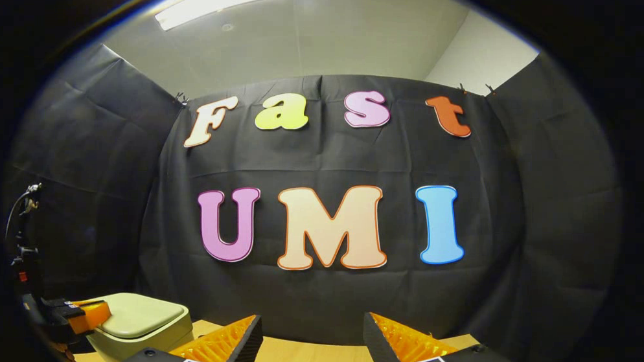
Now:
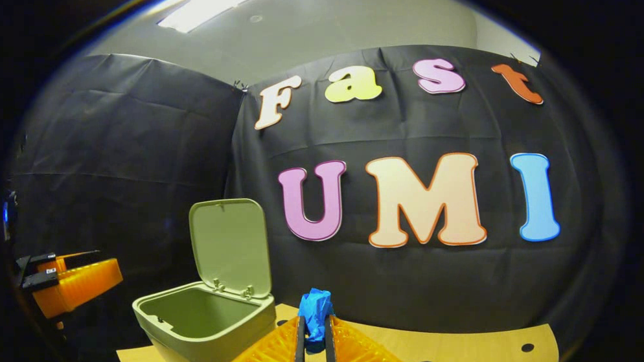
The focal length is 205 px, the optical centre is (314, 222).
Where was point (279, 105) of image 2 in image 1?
[211, 125]
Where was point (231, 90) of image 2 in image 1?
[172, 102]
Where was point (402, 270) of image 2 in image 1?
[309, 290]
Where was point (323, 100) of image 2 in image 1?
[252, 125]
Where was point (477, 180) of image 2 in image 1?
[380, 211]
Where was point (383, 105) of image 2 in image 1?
[305, 136]
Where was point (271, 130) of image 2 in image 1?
[198, 150]
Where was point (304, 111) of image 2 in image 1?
[232, 134]
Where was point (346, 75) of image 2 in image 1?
[280, 102]
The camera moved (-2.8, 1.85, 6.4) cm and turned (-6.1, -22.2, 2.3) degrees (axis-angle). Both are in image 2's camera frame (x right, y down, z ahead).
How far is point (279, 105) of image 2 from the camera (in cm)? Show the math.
Same point in image 1: (211, 125)
Lens distortion: too large to triangulate
Depth by eye: about 85.0 cm
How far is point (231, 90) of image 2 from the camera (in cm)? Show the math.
Same point in image 1: (172, 102)
Lens distortion: too large to triangulate
Depth by eye: about 91.3 cm
